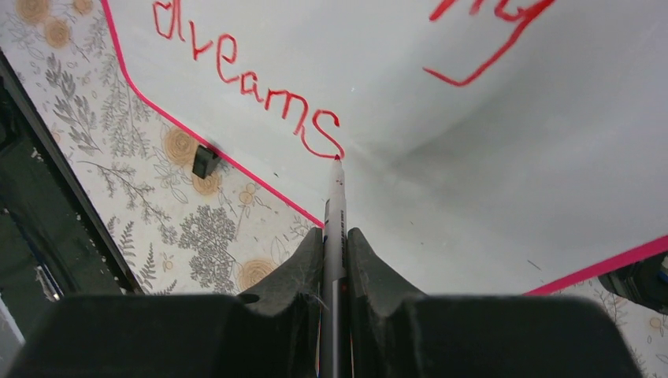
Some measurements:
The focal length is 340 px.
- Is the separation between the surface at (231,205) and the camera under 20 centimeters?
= no
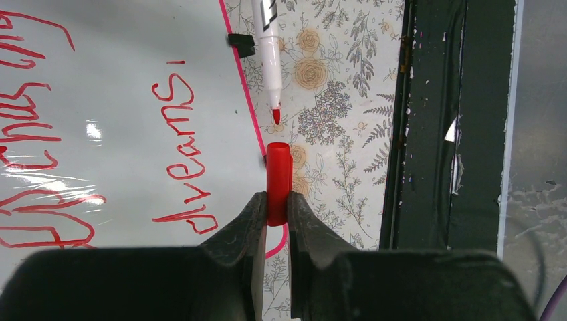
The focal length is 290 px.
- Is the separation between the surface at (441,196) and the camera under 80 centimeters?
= yes
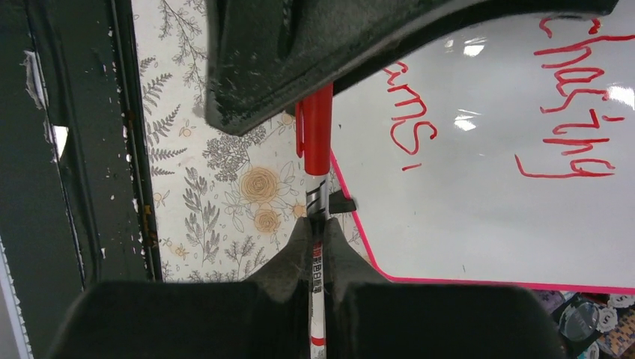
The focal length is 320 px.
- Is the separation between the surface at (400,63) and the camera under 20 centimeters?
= no
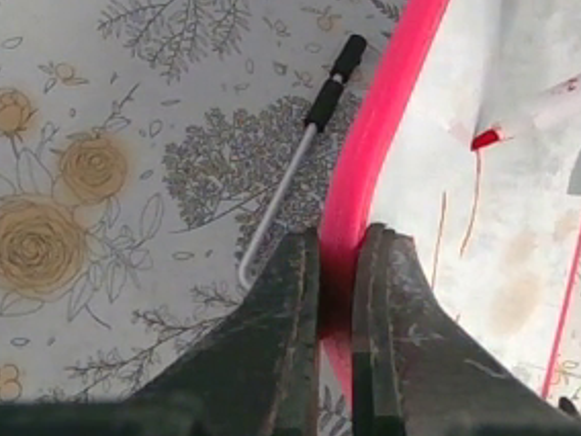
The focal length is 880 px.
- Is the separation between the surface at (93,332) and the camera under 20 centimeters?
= no
